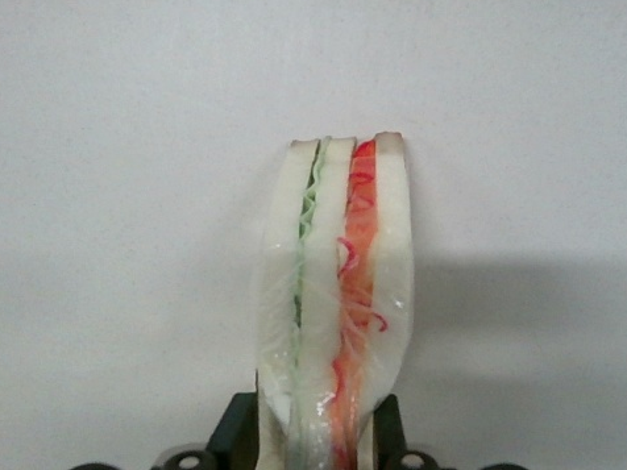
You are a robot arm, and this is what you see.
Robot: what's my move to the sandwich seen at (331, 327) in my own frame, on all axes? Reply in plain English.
Approximately 0.2 inches to the right, 1.3 inches up and 0.4 inches back.
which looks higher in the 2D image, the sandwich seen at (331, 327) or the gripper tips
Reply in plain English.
The sandwich seen at (331, 327) is higher in the 2D image.
